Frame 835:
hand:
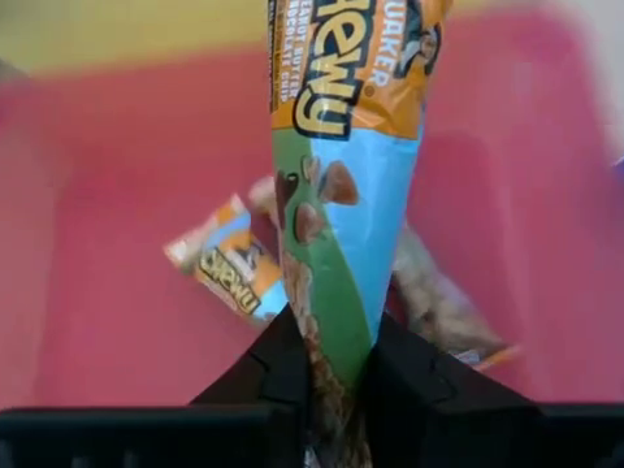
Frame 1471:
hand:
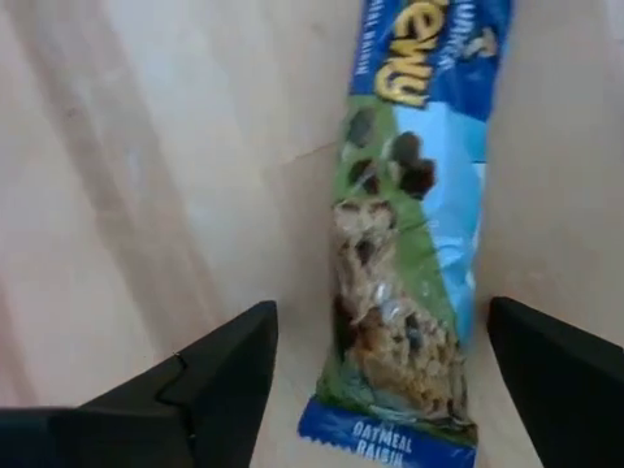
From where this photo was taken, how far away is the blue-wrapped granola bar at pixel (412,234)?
0.083 metres.
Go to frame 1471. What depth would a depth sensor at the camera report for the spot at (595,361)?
0.065 metres.
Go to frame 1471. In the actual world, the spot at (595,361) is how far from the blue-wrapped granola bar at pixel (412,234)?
0.038 metres.
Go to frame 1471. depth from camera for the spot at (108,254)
0.122 metres.
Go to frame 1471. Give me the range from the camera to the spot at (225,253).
0.118 metres.
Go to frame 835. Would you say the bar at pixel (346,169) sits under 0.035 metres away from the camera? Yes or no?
No.
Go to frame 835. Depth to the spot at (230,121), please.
0.206 metres.
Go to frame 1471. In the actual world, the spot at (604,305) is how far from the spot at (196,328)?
0.111 metres.
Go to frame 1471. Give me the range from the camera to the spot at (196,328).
0.120 metres.
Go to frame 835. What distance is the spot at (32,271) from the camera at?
0.206 metres.
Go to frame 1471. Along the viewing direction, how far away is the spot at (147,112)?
0.118 metres.
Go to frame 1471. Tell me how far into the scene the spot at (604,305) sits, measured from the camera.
0.106 metres.
